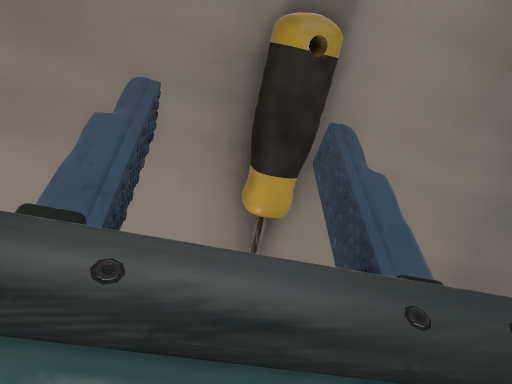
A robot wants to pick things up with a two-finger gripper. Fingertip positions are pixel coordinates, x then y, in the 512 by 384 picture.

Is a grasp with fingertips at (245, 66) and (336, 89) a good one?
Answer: Yes

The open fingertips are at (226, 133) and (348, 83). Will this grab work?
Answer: Yes

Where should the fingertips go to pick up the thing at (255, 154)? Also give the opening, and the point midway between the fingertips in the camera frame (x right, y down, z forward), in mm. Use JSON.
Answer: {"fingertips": [[232, 109], [331, 130]], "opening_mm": 54, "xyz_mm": [14, -38, 211]}

